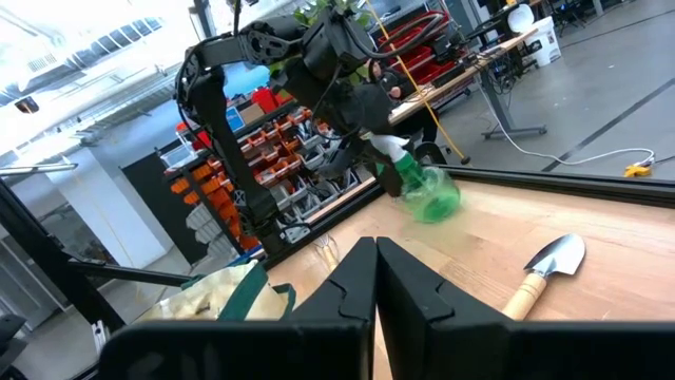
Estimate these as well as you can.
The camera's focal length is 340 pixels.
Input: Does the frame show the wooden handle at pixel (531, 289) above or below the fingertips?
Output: In the frame, the wooden handle at pixel (531, 289) is below the fingertips.
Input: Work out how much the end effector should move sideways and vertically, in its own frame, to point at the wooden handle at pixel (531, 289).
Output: The sideways and vertical offset from the gripper's axis to the wooden handle at pixel (531, 289) is 0.162 meters to the right and 0.133 meters down.
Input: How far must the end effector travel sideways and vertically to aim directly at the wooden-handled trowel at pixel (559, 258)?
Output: Move the gripper 0.203 meters to the right and 0.118 meters down.
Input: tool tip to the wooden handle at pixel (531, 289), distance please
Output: It measures 0.265 meters.
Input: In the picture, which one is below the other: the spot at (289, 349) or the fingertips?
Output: The spot at (289, 349) appears below the fingertips in the picture.
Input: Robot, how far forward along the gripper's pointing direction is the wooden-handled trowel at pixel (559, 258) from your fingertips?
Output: Close to 0.191 meters.
